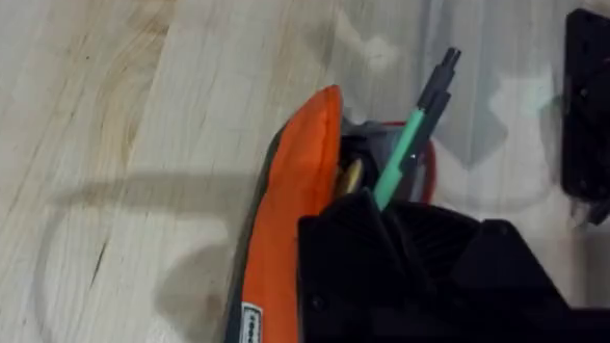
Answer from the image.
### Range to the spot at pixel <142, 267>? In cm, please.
Around 26.8 cm.

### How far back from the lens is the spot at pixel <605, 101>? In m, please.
Around 0.374 m.

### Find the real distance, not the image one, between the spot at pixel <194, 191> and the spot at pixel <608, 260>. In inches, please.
Around 15.2 in.

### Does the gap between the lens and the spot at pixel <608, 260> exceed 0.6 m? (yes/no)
No.

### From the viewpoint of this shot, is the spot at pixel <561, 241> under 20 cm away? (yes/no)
No.

